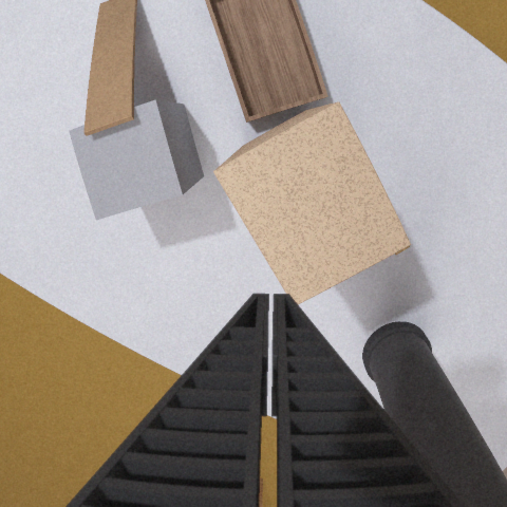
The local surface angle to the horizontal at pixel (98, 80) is 41°.
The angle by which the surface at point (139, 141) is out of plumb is 90°.
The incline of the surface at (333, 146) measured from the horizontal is 0°.
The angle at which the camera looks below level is 72°.
